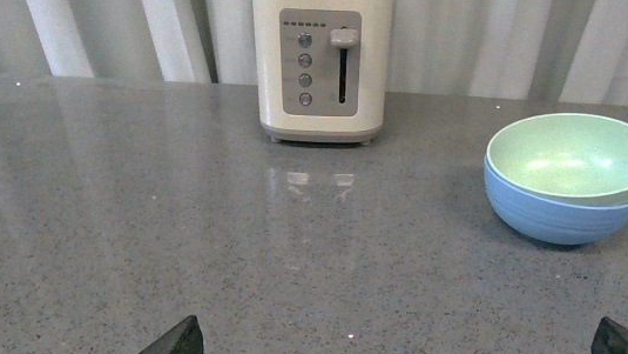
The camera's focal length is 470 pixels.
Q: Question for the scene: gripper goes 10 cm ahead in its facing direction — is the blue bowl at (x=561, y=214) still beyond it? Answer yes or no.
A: Yes.
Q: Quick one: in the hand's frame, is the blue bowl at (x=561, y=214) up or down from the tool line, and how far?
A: 9.9 cm down.
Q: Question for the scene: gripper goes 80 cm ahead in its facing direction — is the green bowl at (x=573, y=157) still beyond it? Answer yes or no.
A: No.
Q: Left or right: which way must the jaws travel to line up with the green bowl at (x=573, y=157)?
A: Right.
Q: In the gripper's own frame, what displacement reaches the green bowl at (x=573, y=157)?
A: 21.3 cm to the right; 9.4 cm down; 35.9 cm forward.
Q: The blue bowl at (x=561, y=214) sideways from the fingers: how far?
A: 15.8 cm to the right.
